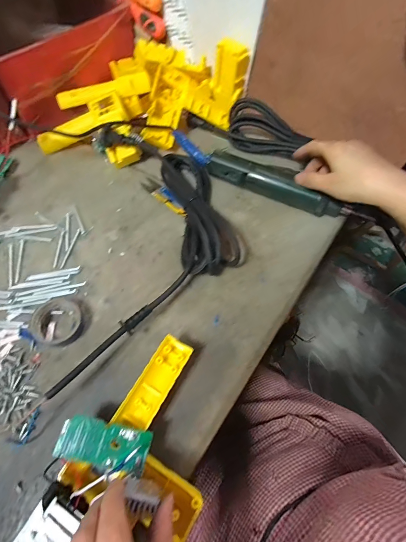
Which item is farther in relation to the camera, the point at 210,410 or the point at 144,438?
the point at 210,410

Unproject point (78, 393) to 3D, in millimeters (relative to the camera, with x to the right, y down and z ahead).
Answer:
(-131, 129, 290)

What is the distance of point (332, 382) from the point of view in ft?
3.472

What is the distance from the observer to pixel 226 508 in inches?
13.63

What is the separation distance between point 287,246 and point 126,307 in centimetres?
23.3

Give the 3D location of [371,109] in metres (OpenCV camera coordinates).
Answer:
(0.252, -0.240, 0.411)

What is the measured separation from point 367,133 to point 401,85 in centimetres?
7.1

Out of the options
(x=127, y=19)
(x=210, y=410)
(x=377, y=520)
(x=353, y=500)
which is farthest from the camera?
(x=127, y=19)

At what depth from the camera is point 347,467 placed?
34.5cm

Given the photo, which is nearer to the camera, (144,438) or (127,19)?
(144,438)

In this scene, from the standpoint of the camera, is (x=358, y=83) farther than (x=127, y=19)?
No

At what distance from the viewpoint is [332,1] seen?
357 millimetres

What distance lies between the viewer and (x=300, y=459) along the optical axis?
1.151ft

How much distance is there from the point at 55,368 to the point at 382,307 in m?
1.316

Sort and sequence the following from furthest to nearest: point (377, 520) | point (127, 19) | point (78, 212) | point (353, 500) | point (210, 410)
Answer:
point (127, 19), point (78, 212), point (210, 410), point (353, 500), point (377, 520)

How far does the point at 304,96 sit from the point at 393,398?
1122mm

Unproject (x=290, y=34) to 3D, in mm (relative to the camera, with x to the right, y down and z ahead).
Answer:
(128, -344, 403)

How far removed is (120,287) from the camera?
1.147 ft

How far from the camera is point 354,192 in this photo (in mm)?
318

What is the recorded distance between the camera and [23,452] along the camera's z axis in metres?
0.263

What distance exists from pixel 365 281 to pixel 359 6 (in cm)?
114.5

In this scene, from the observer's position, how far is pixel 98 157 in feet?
1.497

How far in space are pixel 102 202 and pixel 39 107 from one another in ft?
0.662
